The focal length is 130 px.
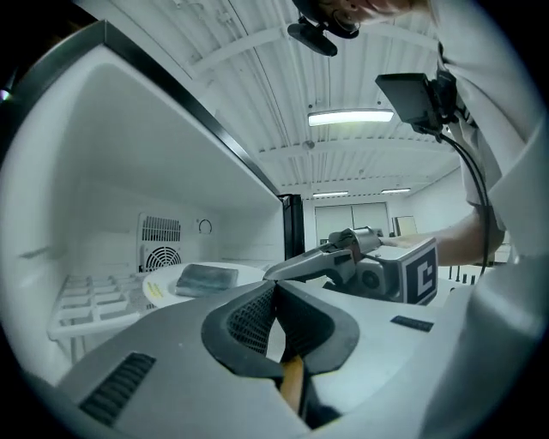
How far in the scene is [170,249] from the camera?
25.0 centimetres

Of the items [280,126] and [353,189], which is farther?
[353,189]

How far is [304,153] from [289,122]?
839 millimetres

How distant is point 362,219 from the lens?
4.227m

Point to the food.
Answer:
(207, 279)

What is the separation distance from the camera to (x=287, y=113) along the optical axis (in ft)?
6.272

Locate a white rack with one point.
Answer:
(90, 303)

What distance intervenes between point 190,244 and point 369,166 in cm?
447.7

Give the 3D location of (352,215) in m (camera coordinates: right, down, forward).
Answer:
(2.824, -0.130, 4.342)

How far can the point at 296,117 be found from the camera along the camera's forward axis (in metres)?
1.989

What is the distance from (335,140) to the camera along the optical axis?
8.341ft

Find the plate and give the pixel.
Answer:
[172, 280]

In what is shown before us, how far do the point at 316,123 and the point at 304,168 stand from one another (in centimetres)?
184.5

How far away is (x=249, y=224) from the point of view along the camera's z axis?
15.26 inches

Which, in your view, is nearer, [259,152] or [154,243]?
[154,243]

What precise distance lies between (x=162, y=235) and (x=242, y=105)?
2.388 meters

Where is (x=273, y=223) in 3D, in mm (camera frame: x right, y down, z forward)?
(-5, 12, 367)

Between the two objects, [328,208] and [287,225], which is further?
[328,208]

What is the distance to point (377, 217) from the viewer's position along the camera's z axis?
4064 mm

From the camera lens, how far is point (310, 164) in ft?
11.081
